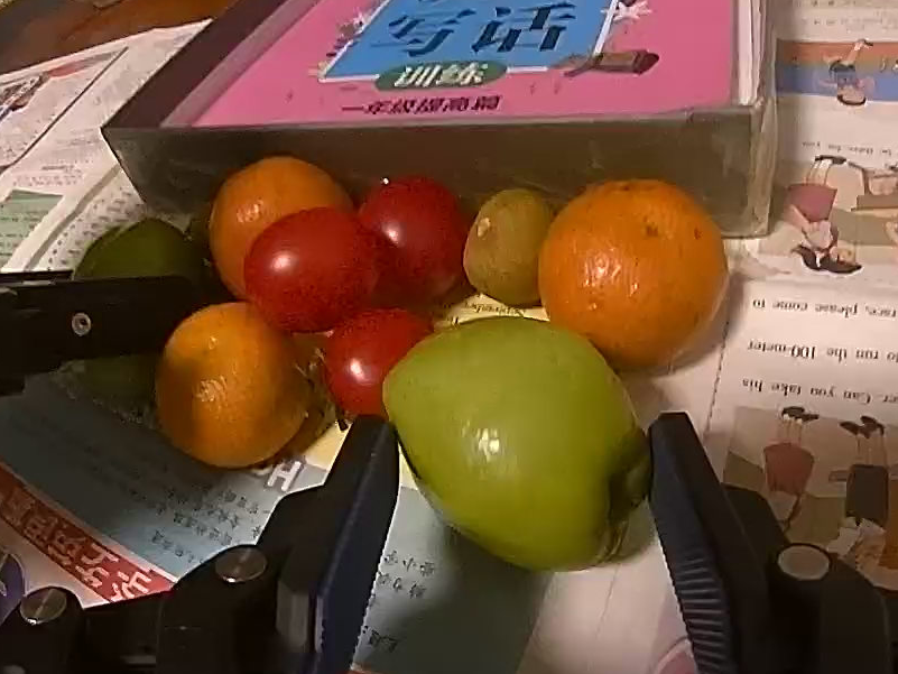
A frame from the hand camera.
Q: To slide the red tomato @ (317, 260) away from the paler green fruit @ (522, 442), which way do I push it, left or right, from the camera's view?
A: left
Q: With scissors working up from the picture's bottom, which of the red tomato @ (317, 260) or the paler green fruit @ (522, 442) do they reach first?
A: the paler green fruit
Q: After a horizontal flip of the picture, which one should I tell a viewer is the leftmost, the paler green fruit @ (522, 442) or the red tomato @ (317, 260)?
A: the paler green fruit
